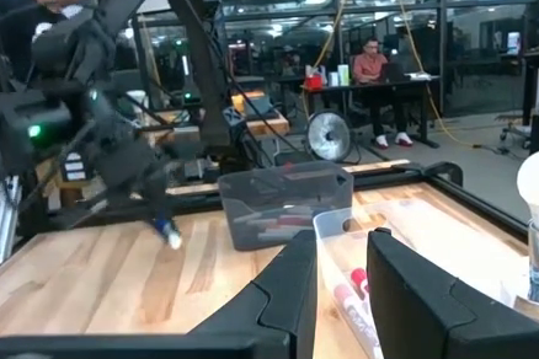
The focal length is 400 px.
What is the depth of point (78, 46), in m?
0.436
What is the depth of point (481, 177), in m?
3.181
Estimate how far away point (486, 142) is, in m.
4.244
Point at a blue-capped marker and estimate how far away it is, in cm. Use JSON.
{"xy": [163, 224], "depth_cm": 48.8}
